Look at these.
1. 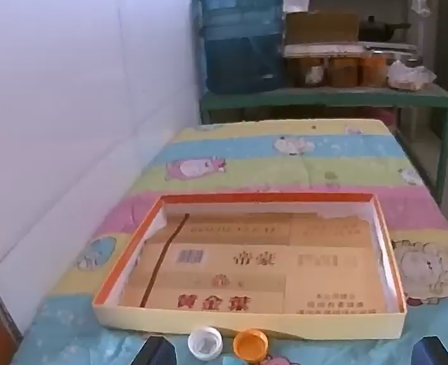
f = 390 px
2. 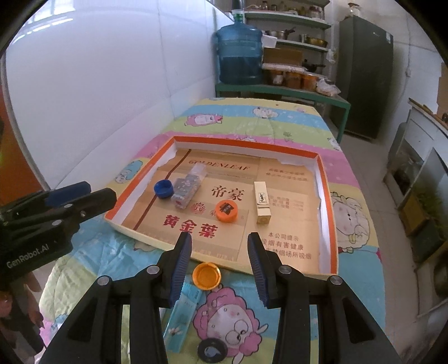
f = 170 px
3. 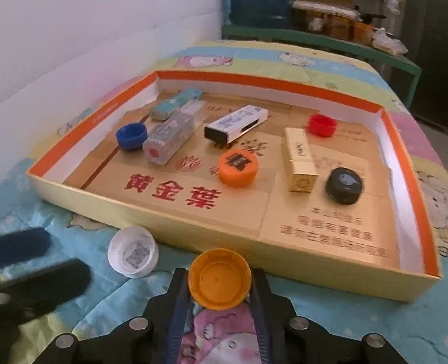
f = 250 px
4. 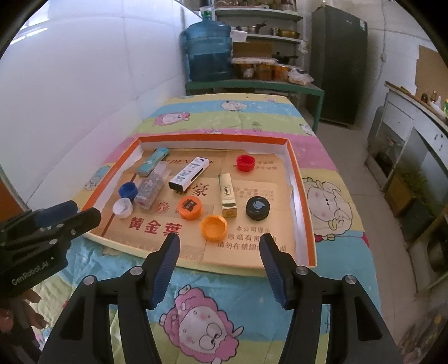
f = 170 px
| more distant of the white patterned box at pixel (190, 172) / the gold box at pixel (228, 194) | white patterned box |
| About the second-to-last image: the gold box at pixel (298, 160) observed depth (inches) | 7.2 |
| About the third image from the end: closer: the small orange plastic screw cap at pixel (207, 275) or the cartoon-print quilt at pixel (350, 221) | small orange plastic screw cap |
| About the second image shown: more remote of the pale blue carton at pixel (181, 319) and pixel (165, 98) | pixel (165, 98) |
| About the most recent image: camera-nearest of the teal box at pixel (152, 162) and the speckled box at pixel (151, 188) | speckled box |
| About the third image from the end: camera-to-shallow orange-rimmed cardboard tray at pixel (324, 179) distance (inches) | 9.2 |
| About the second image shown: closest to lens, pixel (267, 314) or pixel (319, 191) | pixel (267, 314) |
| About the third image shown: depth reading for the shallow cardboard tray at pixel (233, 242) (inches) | 4.9 |
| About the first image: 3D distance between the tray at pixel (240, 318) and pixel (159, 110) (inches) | 25.2 |
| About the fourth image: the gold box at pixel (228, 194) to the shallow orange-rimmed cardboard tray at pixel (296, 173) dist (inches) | 4.1 |
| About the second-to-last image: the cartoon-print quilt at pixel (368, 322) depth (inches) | 4.3 |
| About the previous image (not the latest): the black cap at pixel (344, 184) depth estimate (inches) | 6.8 |
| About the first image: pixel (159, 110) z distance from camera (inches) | 34.6 |
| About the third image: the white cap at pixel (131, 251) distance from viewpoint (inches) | 5.5 |
